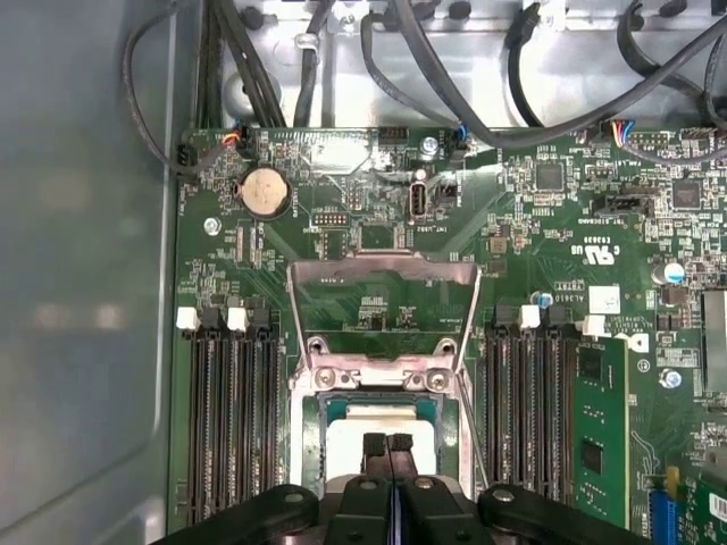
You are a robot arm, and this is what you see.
> What is the distance between the camera and the green memory module at (599,426)?
[A] 0.094 m
[B] 0.165 m
B
> Find the distance between the cpu cover at (383,269) and the camera.
[A] 0.408 m
[B] 0.091 m
[C] 0.193 m
C
> how far away is the surface at (709,521) from the camera in this shot
[A] 0.310 m
[B] 0.157 m
B
> What is the distance between the cpu cover at (383,269) and the green memory module at (599,426), measured point to point?
[A] 0.102 m
[B] 0.238 m
[C] 0.156 m
[D] 0.364 m
A
> At what distance from the camera does the surface at (111,176) appear?
[A] 0.628 m
[B] 0.311 m
[C] 0.154 m
[D] 1.271 m
C
> Check whether the distance from the camera to the surface at (659,350) exceeds 0.4 m.
[A] No
[B] Yes
A
> What's the distance from my viewpoint to the surface at (123,367)?
[A] 0.084 m
[B] 0.162 m
B
> What distance separates the surface at (273,235) from the camera?
[A] 0.042 m
[B] 0.020 m
[C] 0.196 m
[D] 0.091 m
C
